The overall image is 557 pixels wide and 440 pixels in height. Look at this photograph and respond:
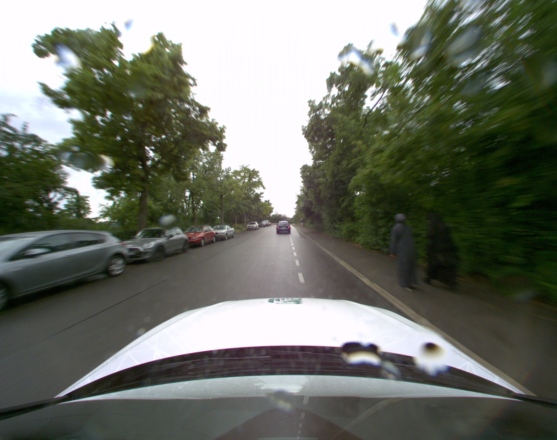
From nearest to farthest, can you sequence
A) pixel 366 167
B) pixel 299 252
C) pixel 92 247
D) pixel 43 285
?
pixel 43 285
pixel 92 247
pixel 366 167
pixel 299 252

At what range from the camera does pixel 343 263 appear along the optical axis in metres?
7.05

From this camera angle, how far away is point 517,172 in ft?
10.6

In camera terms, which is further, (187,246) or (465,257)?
(187,246)

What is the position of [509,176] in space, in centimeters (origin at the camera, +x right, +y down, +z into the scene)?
(363, -66, 334)

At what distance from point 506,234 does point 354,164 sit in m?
4.72

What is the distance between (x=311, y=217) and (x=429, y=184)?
22.1 m

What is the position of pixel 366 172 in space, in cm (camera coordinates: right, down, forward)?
(270, -146, 668)

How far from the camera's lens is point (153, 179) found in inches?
473

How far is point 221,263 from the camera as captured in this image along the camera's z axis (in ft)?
25.5

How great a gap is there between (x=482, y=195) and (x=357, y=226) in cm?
755

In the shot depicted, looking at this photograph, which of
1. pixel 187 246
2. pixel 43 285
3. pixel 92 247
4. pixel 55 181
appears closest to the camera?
pixel 43 285

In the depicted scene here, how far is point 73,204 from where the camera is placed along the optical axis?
759 inches

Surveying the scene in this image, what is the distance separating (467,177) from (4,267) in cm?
904

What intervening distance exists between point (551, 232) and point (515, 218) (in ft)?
1.53

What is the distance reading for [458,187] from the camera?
4.28 m

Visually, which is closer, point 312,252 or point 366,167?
point 366,167

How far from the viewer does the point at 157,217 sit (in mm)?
21874

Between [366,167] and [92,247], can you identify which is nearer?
[92,247]

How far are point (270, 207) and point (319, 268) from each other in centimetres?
6638

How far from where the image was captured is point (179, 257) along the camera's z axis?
9.21 m

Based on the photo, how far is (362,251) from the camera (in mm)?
9099

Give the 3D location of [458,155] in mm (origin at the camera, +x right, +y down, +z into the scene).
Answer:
(3413, -1218, 4028)
